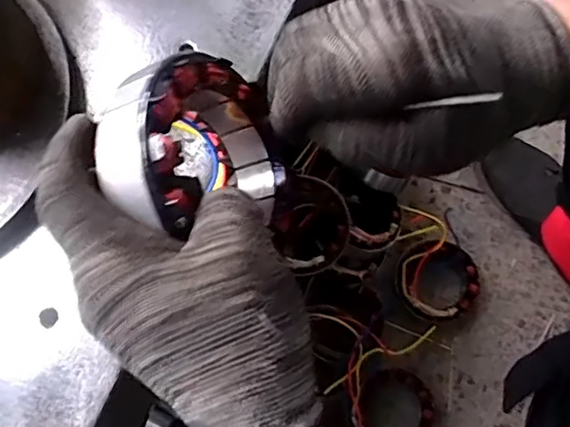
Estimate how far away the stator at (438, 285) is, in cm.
81.9
